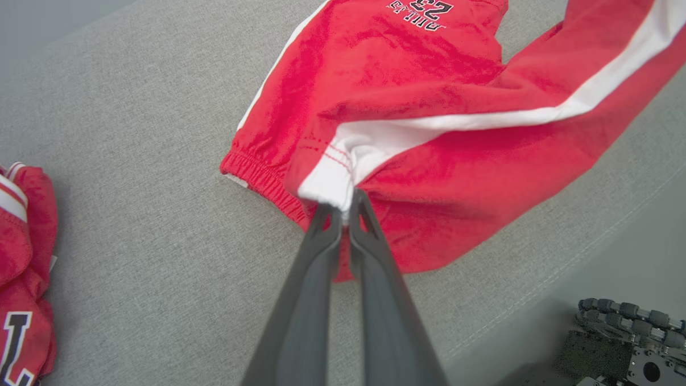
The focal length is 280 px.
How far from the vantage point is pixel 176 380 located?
0.639ft

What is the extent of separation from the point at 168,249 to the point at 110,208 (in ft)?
0.212

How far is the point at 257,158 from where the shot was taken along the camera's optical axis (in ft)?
0.722

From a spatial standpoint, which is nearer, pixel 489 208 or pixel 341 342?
pixel 489 208

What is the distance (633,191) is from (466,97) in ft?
0.833

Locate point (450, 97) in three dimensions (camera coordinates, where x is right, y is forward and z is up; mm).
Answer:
(47, 119, 42)

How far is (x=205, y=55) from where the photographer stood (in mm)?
262

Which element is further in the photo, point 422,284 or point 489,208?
point 422,284

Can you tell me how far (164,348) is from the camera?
19.8cm

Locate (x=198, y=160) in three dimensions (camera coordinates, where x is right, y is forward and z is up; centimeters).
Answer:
(-12.2, 23.0, 2.7)

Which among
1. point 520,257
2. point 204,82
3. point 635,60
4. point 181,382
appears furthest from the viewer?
point 204,82

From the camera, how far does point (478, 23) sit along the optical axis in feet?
0.864

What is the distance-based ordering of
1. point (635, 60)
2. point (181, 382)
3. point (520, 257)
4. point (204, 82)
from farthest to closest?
point (204, 82), point (520, 257), point (181, 382), point (635, 60)

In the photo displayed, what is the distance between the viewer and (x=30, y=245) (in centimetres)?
17.8

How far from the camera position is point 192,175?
227 millimetres

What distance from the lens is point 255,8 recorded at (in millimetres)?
281

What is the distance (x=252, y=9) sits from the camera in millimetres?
281

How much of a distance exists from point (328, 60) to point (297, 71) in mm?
32

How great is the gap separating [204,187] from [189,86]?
0.104m

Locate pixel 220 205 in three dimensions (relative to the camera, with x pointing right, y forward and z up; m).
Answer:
(-0.098, 0.221, -0.010)

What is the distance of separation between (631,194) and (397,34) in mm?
263

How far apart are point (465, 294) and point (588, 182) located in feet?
0.494

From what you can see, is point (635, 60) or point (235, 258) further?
point (235, 258)
